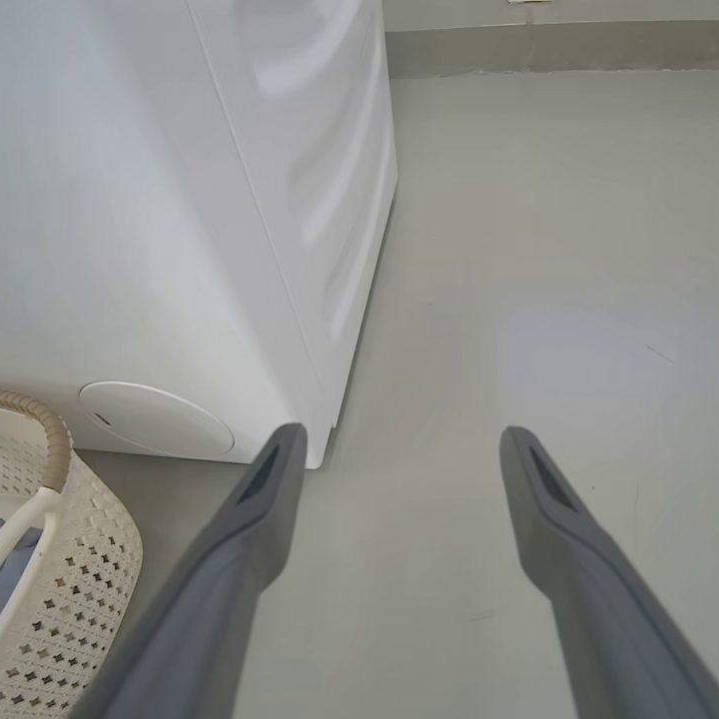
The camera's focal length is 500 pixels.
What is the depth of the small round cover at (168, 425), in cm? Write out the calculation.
Real span ≈ 10.4 cm
Edge pixels: (78, 396), (233, 447)
Span in the image = √((233 - 78)² + (447 - 396)²) = 163 px
Distance = focal length · real span / span in the image = 500 · 10.4 / 163 = 31.9 cm
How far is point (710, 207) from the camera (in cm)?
53.2
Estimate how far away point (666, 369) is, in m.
0.404
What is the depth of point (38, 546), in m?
0.247
